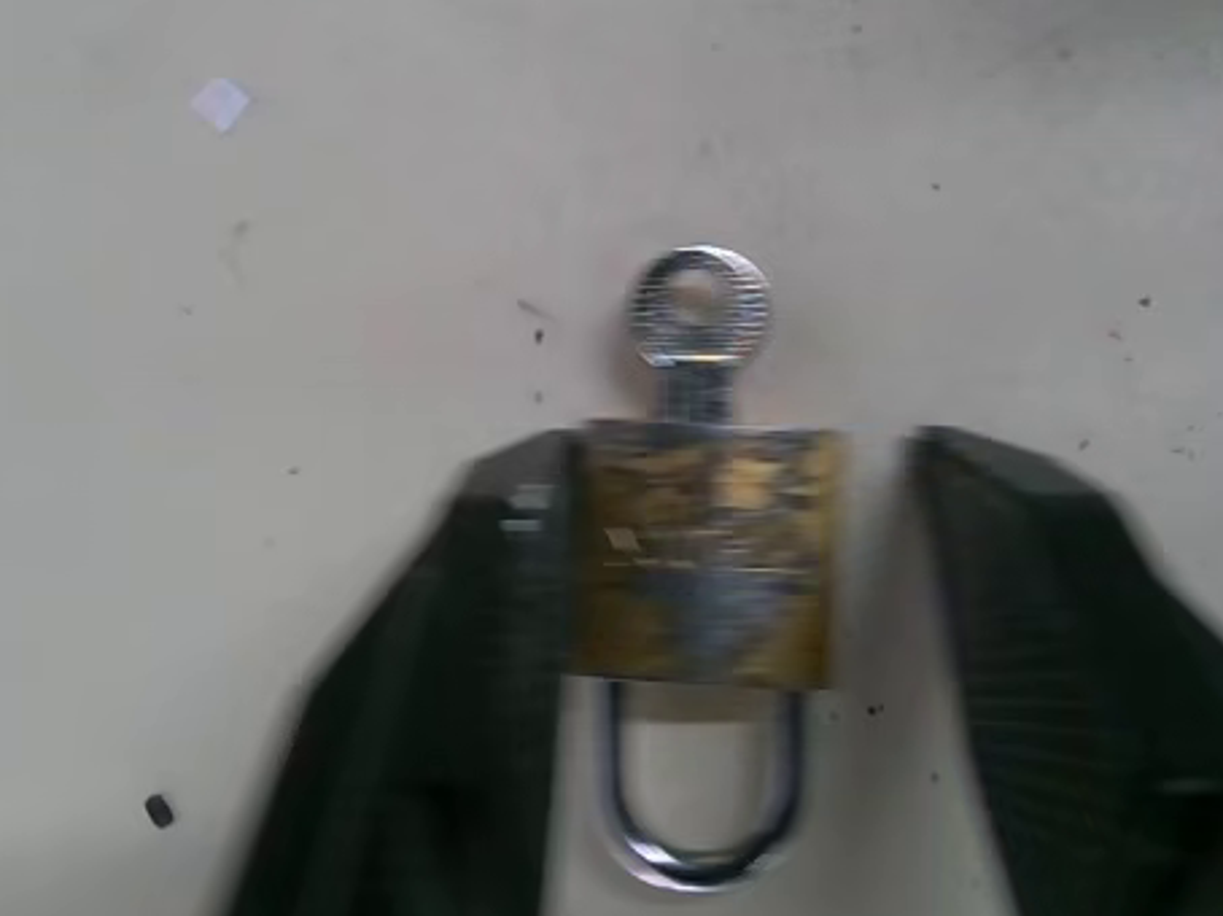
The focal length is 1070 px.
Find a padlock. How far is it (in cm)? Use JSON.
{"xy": [709, 529], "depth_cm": 10.3}
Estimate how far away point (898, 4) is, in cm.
10.9
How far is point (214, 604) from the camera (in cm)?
10.7
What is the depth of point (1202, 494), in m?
0.100
